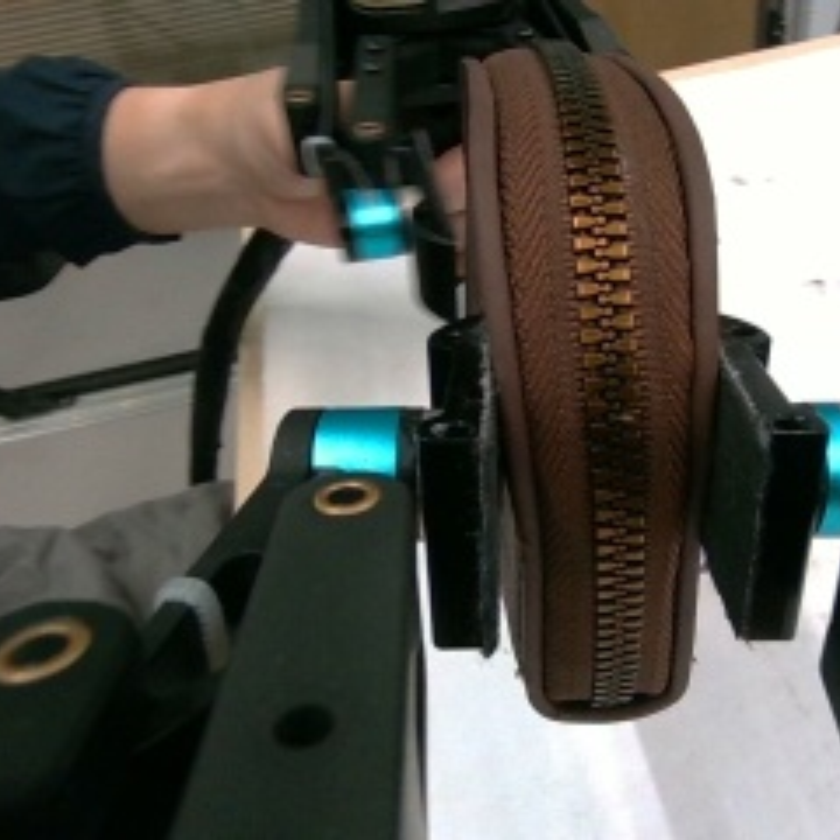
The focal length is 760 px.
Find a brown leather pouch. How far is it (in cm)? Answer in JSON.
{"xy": [589, 250], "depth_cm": 9.2}
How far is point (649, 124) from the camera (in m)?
0.096
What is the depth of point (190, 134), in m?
0.300
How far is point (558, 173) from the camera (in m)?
0.093
